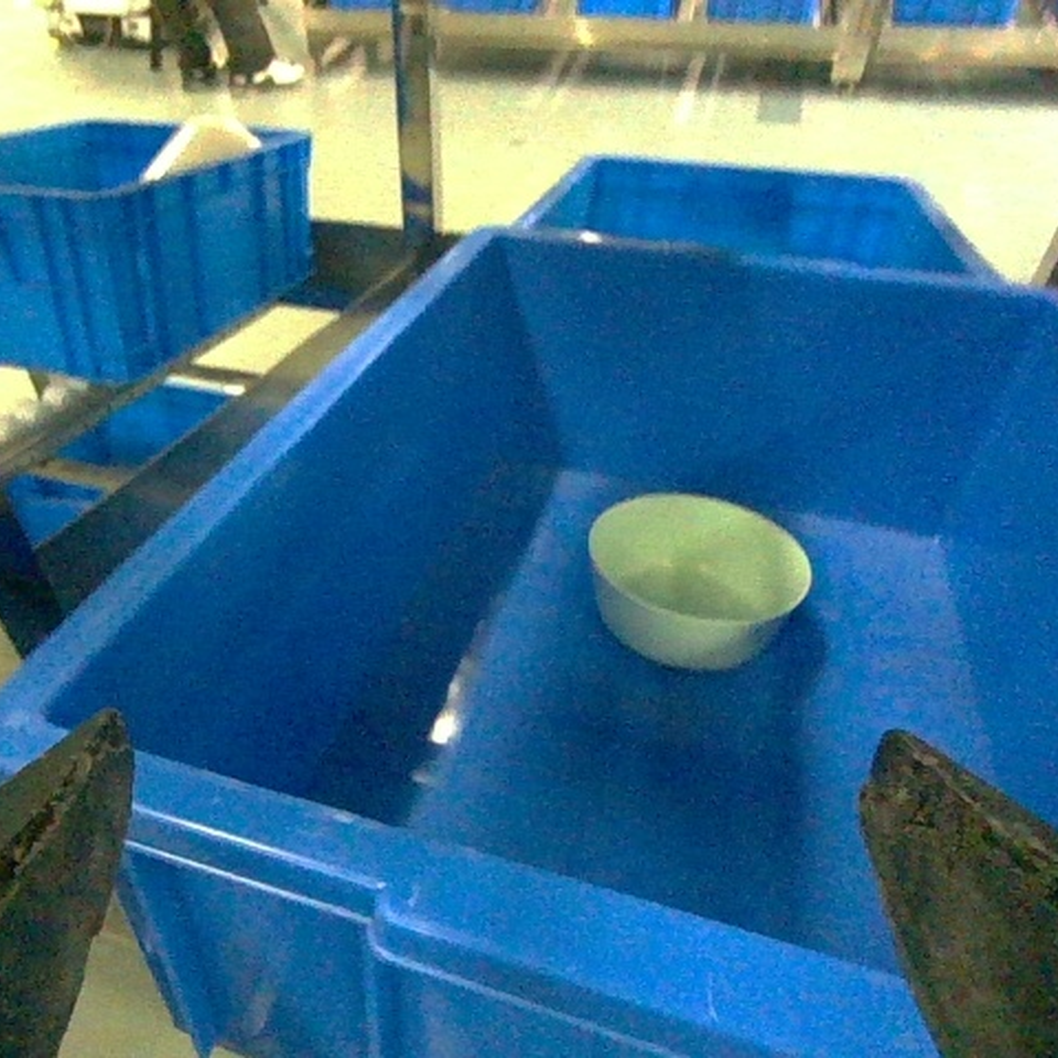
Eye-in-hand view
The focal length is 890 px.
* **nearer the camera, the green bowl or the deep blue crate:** The deep blue crate
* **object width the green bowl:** 11.6cm
